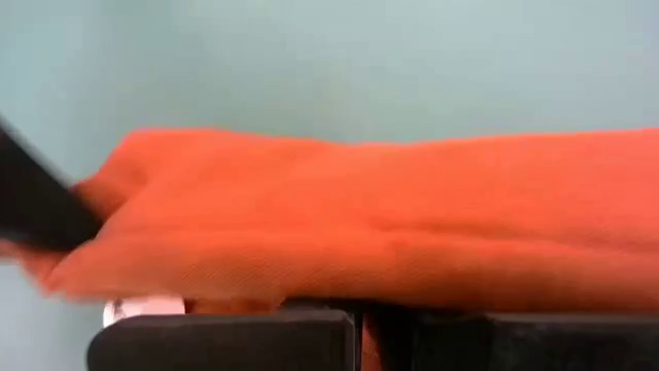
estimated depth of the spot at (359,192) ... 4.3 in.
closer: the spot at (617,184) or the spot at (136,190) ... The spot at (617,184).
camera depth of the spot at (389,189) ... 4.3 in.
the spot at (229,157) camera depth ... 5.3 in.
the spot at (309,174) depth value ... 4.8 in.
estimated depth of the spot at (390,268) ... 2.9 in.
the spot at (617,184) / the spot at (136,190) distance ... 6.4 in.
